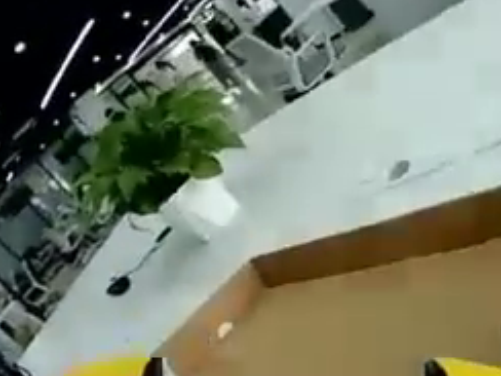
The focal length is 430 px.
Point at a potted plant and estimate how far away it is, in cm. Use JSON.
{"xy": [155, 161], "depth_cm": 80.5}
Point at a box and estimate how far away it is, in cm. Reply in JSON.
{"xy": [323, 329], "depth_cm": 32.6}
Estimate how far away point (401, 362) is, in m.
0.233
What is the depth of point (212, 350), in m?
0.389
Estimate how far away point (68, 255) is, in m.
4.982
